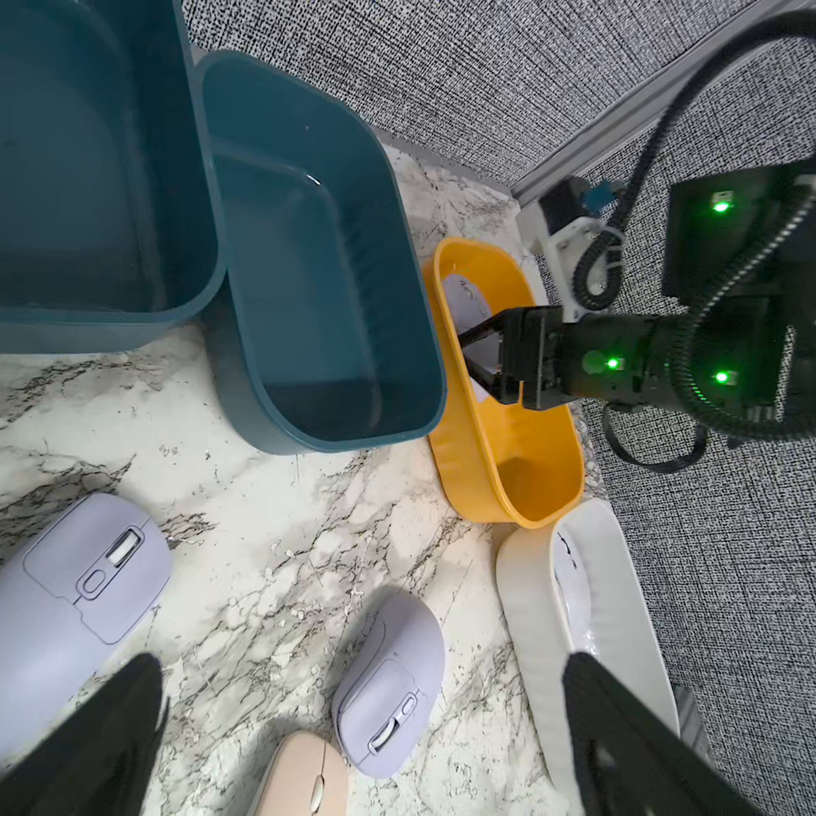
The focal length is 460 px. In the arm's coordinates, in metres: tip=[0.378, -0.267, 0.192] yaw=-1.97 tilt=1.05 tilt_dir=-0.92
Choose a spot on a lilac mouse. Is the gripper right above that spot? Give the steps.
Lilac mouse: at (387, 689)
Spot straight below the gripper: (116, 639)
Offset right in the image ≈ 0.149 m
Offset up in the image ≈ -0.029 m
Image right, in the arm's axes = (cos(yaw), sin(yaw)) = (cos(-1.97), sin(-1.97)) = (-0.389, -0.921)
Image up, in the arm's axes = (-sin(yaw), cos(yaw)) = (0.921, -0.389)
Move = offset right * image right + offset up * image up = 0.149 * (-0.389, -0.921) + (-0.029) * (0.921, -0.389) = (-0.085, -0.126) m
Goal = tip + move = (0.378, -0.267) + (-0.085, -0.126) = (0.293, -0.393) m
Length of the move = sqrt((-0.085)^2 + (-0.126)^2) = 0.152 m
Lined up (within 0.02 m)? 0.152 >= 0.02, so no
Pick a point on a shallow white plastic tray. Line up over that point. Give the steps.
Shallow white plastic tray: at (578, 551)
Spot straight below the gripper: (116, 639)
Offset right in the image ≈ 0.421 m
Offset up in the image ≈ 0.064 m
Image right, in the arm's axes = (cos(yaw), sin(yaw)) = (cos(-1.97), sin(-1.97)) = (-0.389, -0.921)
Image up, in the arm's axes = (-sin(yaw), cos(yaw)) = (0.921, -0.389)
Move = offset right * image right + offset up * image up = 0.421 * (-0.389, -0.921) + 0.064 * (0.921, -0.389) = (-0.105, -0.413) m
Goal = tip + move = (0.378, -0.267) + (-0.105, -0.413) = (0.273, -0.680) m
Length of the move = sqrt((-0.105)^2 + (-0.413)^2) = 0.426 m
Lined up before the move (within 0.02 m)? 0.426 >= 0.02, so no
